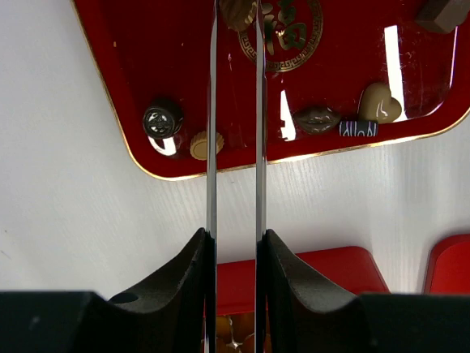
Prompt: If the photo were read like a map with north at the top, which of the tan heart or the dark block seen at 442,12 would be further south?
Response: the tan heart

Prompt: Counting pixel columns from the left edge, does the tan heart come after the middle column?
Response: yes

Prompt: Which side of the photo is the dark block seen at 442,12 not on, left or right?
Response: left

